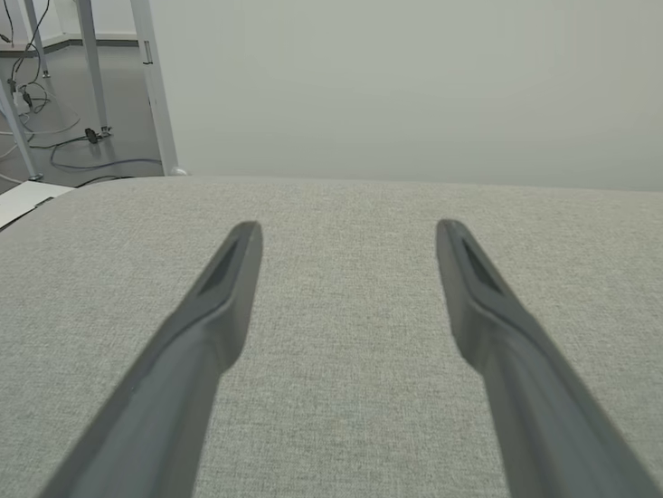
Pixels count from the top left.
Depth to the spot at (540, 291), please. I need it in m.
That's 0.313m.
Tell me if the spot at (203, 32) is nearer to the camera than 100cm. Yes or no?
yes
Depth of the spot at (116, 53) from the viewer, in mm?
The depth is 2656mm.
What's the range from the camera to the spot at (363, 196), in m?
I'd estimate 0.443m.
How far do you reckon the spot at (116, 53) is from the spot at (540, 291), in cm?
About 305.9cm, straight-line.
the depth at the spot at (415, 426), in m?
0.236m.
